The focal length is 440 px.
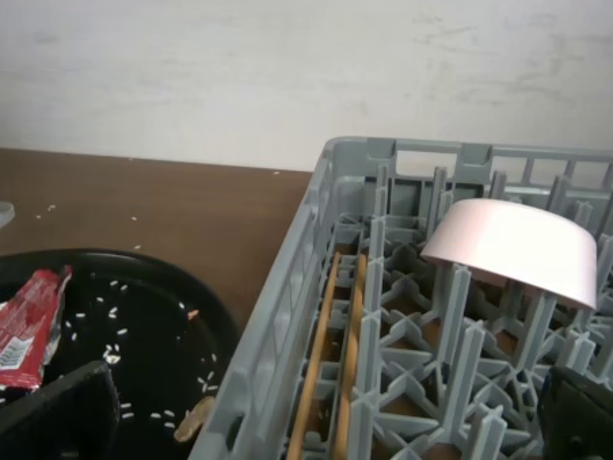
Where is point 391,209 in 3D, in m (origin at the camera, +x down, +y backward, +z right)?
(-0.023, -0.488, 0.095)

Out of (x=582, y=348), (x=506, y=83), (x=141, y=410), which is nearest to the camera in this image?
(x=582, y=348)

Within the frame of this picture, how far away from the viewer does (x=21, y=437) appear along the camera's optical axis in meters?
0.068

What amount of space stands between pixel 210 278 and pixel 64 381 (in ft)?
1.133

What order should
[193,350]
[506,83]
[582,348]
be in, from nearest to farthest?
[582,348]
[193,350]
[506,83]

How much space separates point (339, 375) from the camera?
0.292m

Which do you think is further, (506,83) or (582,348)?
(506,83)

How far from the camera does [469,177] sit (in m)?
0.452

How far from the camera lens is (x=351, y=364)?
0.294 m

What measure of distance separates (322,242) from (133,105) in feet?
1.406

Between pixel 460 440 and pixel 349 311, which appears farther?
pixel 349 311

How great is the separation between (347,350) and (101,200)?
413mm

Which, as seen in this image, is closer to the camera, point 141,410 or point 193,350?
point 141,410

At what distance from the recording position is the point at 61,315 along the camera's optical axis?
36.4 cm

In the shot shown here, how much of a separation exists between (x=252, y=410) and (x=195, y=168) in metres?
0.505

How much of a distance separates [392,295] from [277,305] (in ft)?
0.519

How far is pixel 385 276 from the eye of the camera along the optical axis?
1.282ft

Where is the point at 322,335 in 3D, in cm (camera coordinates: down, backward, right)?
(7.7, -32.3, 1.2)

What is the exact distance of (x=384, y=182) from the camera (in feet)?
1.492

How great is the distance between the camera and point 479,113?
1.817 feet

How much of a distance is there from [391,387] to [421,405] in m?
0.022

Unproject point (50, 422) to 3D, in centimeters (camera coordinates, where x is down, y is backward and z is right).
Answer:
(3.2, -7.5, -4.3)

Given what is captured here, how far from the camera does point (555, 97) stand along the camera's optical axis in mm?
526
